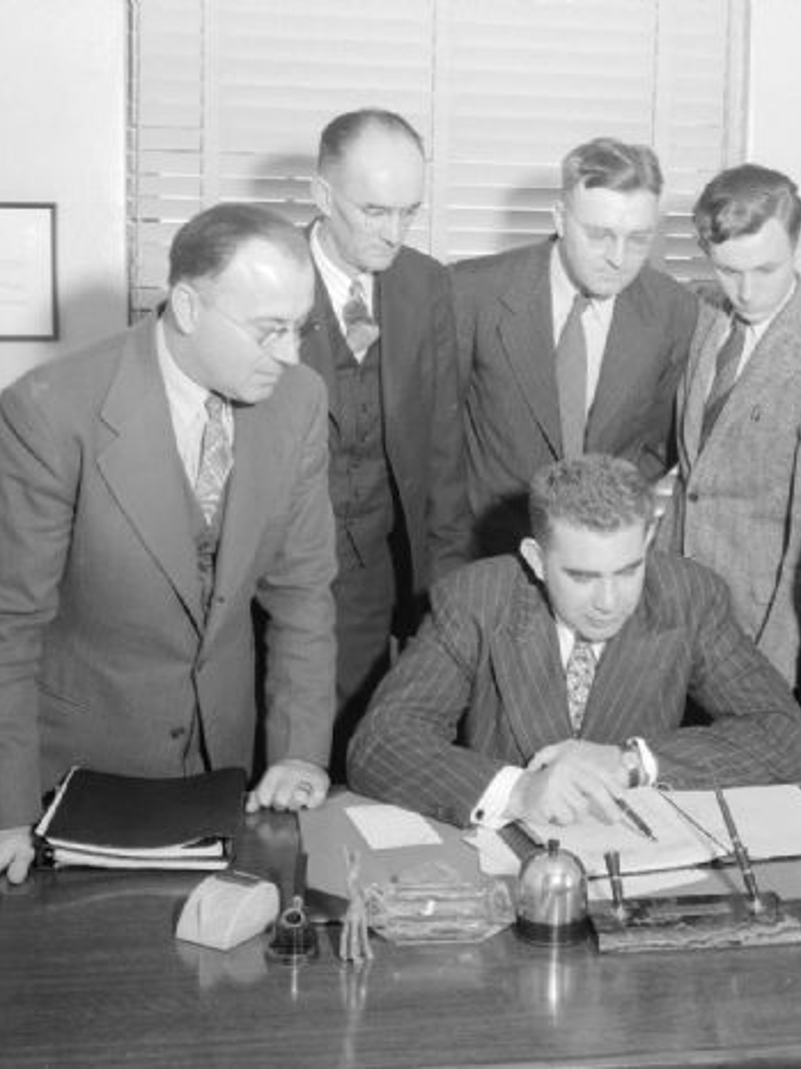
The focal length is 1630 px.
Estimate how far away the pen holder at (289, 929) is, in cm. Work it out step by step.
Opposite edges: (295, 895), (295, 963)
True size ≈ 7.8 cm
Size in pixels = 963 − 895 = 68 px
Depth = focal length × true size ÷ size in pixels = 1630 × 7.8 ÷ 68 = 187.0 cm
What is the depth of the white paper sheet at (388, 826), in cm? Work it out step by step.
Opposite edges: (345, 809), (443, 841)
True size ≈ 14.6 cm
Size in pixels = √((443 − 345)² + (841 − 809)²) = 103 px
Depth = focal length × true size ÷ size in pixels = 1630 × 14.6 ÷ 103 = 231.0 cm
